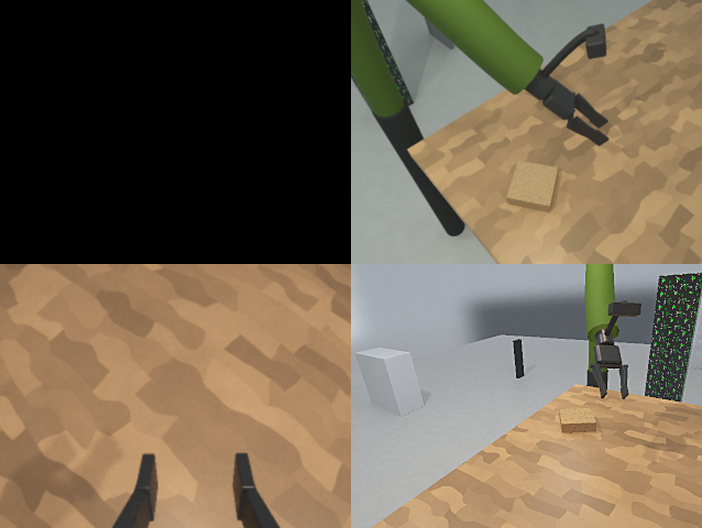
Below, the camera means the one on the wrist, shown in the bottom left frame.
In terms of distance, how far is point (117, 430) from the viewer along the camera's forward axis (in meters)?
0.317

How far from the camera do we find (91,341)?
36.0 cm

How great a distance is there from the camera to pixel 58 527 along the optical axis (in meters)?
0.272

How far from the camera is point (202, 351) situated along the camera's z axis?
0.362m

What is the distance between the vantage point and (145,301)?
389 mm

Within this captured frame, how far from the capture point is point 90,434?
313 mm

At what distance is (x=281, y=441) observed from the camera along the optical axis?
1.055ft

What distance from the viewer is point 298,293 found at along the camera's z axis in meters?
0.417

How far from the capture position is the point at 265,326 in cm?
38.5
